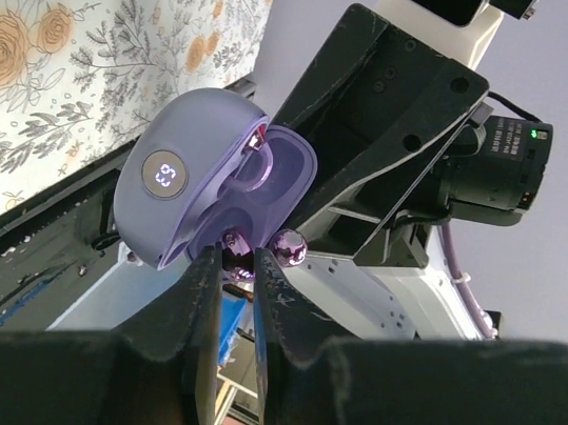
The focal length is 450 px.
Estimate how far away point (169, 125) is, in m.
0.14
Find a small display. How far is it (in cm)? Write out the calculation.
Pixel: (162, 165)
Opposite edges: (164, 150), (164, 198)
Span in pixels = 198 − 150 = 48 px
Actual span ≈ 1.5 cm
Depth = focal length × actual span ÷ span in pixels = 450 × 1.5 ÷ 48 = 14.1 cm
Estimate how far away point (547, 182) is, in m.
0.65
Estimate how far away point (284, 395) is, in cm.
5.0
